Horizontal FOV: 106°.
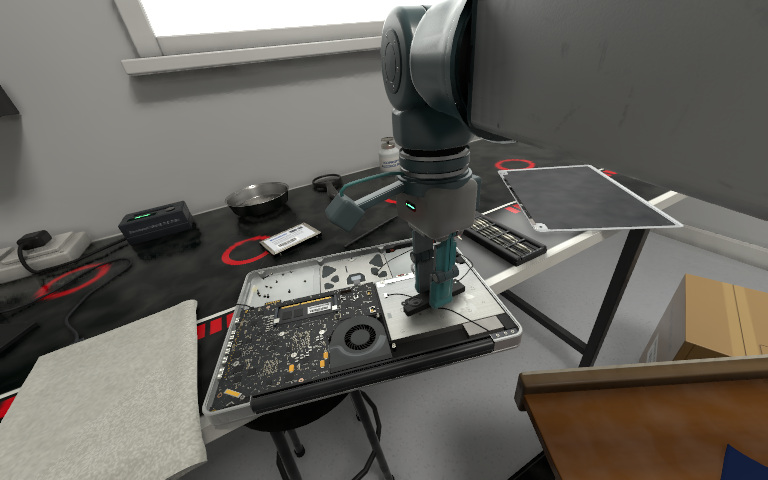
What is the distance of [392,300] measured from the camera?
14.46 inches

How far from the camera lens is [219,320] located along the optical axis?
40.1 cm

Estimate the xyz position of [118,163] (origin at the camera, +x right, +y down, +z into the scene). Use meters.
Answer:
(-0.592, -0.171, 0.649)

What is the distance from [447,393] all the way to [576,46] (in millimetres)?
1139

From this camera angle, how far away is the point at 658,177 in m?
0.076

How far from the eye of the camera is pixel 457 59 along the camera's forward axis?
13.8cm

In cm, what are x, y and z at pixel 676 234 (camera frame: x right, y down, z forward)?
(163.7, -3.1, 162.8)

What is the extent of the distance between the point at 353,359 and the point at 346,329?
0.042 metres

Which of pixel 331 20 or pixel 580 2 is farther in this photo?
pixel 331 20

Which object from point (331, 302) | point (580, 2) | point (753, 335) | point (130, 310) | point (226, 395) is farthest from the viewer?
point (753, 335)

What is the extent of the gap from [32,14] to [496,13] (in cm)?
83.3

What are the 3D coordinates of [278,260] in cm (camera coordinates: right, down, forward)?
(-18.6, 3.6, 51.4)

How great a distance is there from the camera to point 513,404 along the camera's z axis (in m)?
0.981

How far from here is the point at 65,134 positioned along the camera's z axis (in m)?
0.593

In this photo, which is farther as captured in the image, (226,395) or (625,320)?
(625,320)

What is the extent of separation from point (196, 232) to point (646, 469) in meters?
0.880

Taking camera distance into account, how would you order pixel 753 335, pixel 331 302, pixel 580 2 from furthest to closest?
pixel 753 335
pixel 331 302
pixel 580 2

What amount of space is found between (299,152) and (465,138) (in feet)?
2.222

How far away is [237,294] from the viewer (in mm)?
445

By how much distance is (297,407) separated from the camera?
0.483 m

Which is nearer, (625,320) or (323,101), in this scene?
(323,101)

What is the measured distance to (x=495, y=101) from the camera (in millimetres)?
129

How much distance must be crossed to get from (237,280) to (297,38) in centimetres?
57.0
